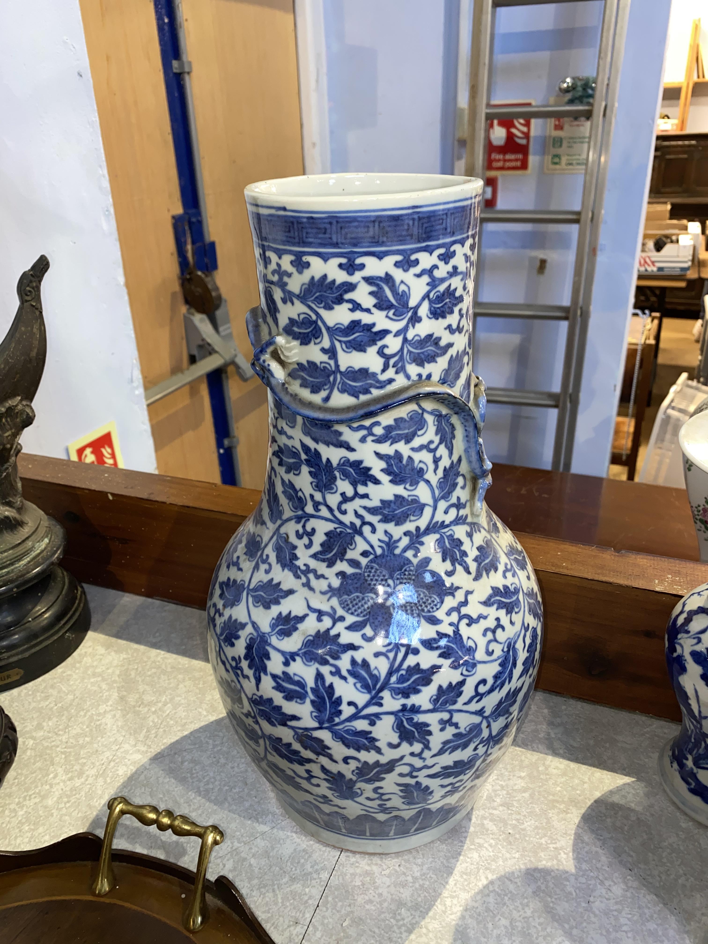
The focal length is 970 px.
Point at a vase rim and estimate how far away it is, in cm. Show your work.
Location: (362, 192)
Opposite edges: (246, 193), (481, 188)
Span in pixels = √((481 − 246)² + (193 − 188)²) = 235 px
True span ≈ 14.4 cm
Depth = focal length × true span / span in pixels = 970 × 14.4 / 235 = 59.4 cm
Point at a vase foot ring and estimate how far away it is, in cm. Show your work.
Location: (372, 842)
Opposite edges: (283, 812), (455, 825)
Span in pixels = √((455 − 283)² + (825 − 812)²) = 172 px
True span ≈ 12.1 cm
Depth = focal length × true span / span in pixels = 970 × 12.1 / 172 = 68.2 cm
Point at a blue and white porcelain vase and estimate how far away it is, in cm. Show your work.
Location: (373, 523)
Opposite edges: (363, 174), (382, 849)
Span in pixels = √((382 − 363)² + (849 − 174)²) = 675 px
True span ≈ 41.2 cm
Depth = focal length × true span / span in pixels = 970 × 41.2 / 675 = 59.2 cm
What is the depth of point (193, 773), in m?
0.748
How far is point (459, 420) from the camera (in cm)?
58.9
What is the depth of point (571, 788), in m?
0.727
